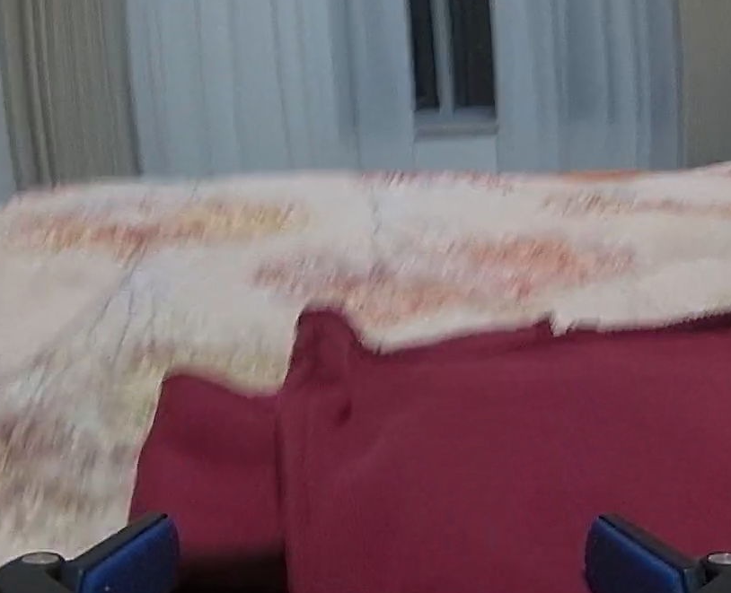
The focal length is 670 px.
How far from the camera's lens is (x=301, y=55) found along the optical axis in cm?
252.1

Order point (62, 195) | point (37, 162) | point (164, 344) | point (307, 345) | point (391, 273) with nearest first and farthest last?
point (307, 345), point (164, 344), point (391, 273), point (62, 195), point (37, 162)

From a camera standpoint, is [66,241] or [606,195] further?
[606,195]

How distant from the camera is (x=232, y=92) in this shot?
254.0cm

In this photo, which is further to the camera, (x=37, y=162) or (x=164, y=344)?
(x=37, y=162)

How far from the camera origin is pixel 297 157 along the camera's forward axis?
8.611 ft

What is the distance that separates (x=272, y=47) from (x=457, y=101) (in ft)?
3.88

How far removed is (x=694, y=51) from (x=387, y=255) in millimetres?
2704

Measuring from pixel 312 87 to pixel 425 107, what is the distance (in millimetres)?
936

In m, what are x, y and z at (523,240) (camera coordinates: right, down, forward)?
(0.135, -0.049, 0.565)

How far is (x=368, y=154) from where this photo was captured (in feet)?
8.70

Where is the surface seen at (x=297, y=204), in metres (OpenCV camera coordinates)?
(-0.068, -0.093, 0.667)

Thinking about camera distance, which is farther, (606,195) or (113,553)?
(606,195)

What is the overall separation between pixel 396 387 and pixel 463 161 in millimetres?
2553

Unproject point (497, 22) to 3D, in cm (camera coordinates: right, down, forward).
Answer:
(52.8, -113.1, 254.3)

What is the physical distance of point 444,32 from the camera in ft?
10.65

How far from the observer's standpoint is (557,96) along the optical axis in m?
2.62

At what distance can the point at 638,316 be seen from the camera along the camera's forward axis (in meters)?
0.40

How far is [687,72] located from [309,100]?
164.7cm

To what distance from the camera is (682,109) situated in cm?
264.6

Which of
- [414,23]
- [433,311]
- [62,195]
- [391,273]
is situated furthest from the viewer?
[414,23]

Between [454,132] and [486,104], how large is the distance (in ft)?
1.94

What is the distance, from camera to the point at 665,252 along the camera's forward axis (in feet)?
1.73
